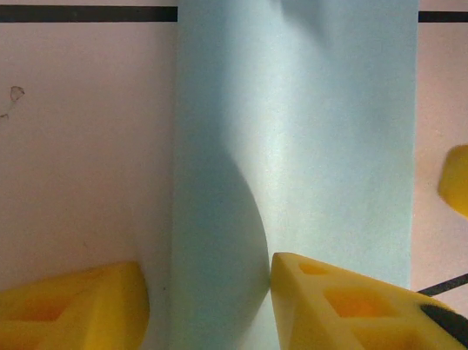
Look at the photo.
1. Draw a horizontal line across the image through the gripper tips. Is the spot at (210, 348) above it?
No.
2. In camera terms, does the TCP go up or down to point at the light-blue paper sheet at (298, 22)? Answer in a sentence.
Judging by the wrist camera, the tool tip reaches alignment with the light-blue paper sheet by moving up.
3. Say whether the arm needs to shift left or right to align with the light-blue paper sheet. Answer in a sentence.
Horizontally, the light-blue paper sheet is offset from the gripper to the right.
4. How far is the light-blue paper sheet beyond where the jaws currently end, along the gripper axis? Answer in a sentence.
To be level with the light-blue paper sheet, the gripper must still advance 1.2 inches.
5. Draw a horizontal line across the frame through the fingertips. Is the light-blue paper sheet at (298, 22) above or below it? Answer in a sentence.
In the frame, the light-blue paper sheet at (298, 22) is above the fingertips.
